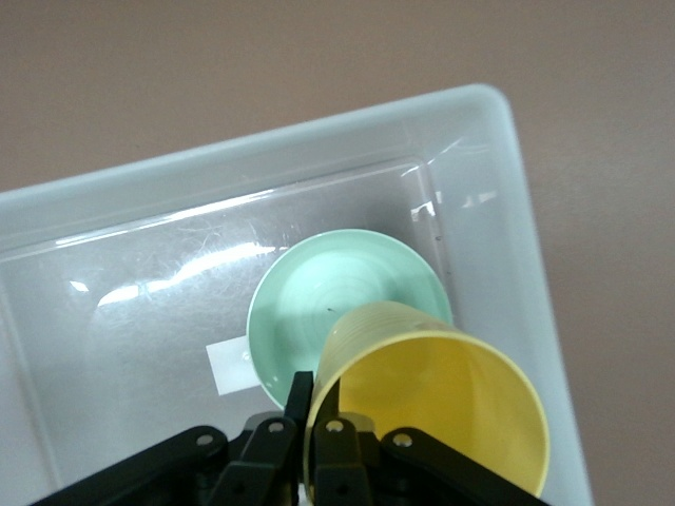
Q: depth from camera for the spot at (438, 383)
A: 20.6 centimetres
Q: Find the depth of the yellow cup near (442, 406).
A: 19.7 centimetres
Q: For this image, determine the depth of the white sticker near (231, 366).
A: 28.0 centimetres
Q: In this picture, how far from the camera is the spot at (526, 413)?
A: 14.5 centimetres
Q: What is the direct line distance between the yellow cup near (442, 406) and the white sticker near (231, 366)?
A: 14.9 centimetres
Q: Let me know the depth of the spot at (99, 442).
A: 27.5 centimetres
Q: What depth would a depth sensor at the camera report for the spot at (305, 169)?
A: 24.7 centimetres
